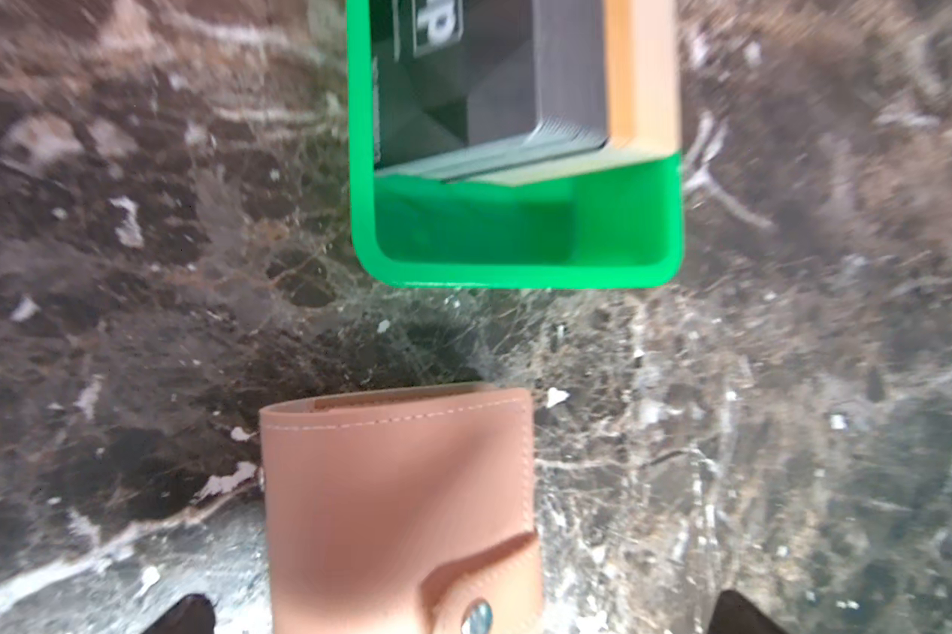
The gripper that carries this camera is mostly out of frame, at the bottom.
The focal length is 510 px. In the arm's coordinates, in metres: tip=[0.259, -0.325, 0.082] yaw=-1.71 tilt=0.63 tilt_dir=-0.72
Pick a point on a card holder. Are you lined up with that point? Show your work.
Card holder: at (405, 560)
Going straight down, the gripper lands at: (400, 557)
Error right in the image ~ 0.001 m
Error up in the image ~ -0.001 m
Image right, in the arm's axes = (cos(yaw), sin(yaw)) = (cos(-1.71), sin(-1.71)) = (-0.139, -0.990)
Image up, in the arm's axes = (-sin(yaw), cos(yaw)) = (0.990, -0.139)
Move = error right * image right + error up * image up = 0.001 * (-0.139, -0.990) + (-0.001) * (0.990, -0.139) = (-0.001, -0.001) m
Target = tip + move = (0.259, -0.325) + (-0.001, -0.001) = (0.258, -0.326) m
Distance to move = sqrt((-0.001)**2 + (-0.001)**2) = 0.001 m
Lined up (within 0.02 m)? 0.001 < 0.02, so yes
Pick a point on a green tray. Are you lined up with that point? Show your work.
Green tray: at (515, 275)
Going straight down, the gripper lands at: (400, 557)
Error right in the image ~ 0.026 m
Error up in the image ~ 0.065 m
Image right, in the arm's axes = (cos(yaw), sin(yaw)) = (cos(-1.71), sin(-1.71)) = (-0.139, -0.990)
Image up, in the arm's axes = (-sin(yaw), cos(yaw)) = (0.990, -0.139)
Move = error right * image right + error up * image up = 0.026 * (-0.139, -0.990) + 0.065 * (0.990, -0.139) = (0.061, -0.035) m
Target = tip + move = (0.259, -0.325) + (0.061, -0.035) = (0.320, -0.360) m
Distance to move = sqrt(0.061**2 + (-0.035)**2) = 0.070 m
Lined up (within 0.02 m)? 0.070 >= 0.02, so no
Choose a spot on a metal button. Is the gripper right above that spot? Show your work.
Metal button: at (477, 626)
Going straight down, the gripper lands at: (400, 557)
Error right in the image ~ 0.019 m
Error up in the image ~ -0.018 m
Image right, in the arm's axes = (cos(yaw), sin(yaw)) = (cos(-1.71), sin(-1.71)) = (-0.139, -0.990)
Image up, in the arm's axes = (-sin(yaw), cos(yaw)) = (0.990, -0.139)
Move = error right * image right + error up * image up = 0.019 * (-0.139, -0.990) + (-0.018) * (0.990, -0.139) = (-0.020, -0.016) m
Target = tip + move = (0.259, -0.325) + (-0.020, -0.016) = (0.239, -0.341) m
Distance to move = sqrt((-0.020)**2 + (-0.016)**2) = 0.026 m
Lined up (within 0.02 m)? 0.026 >= 0.02, so no
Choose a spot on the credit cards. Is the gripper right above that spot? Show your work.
Credit cards: at (517, 28)
Going straight down, the gripper lands at: (400, 557)
Error right in the image ~ 0.023 m
Error up in the image ~ 0.121 m
Image right, in the arm's axes = (cos(yaw), sin(yaw)) = (cos(-1.71), sin(-1.71)) = (-0.139, -0.990)
Image up, in the arm's axes = (-sin(yaw), cos(yaw)) = (0.990, -0.139)
Move = error right * image right + error up * image up = 0.023 * (-0.139, -0.990) + 0.121 * (0.990, -0.139) = (0.117, -0.040) m
Target = tip + move = (0.259, -0.325) + (0.117, -0.040) = (0.376, -0.365) m
Distance to move = sqrt(0.117**2 + (-0.040)**2) = 0.124 m
Lined up (within 0.02 m)? 0.124 >= 0.02, so no
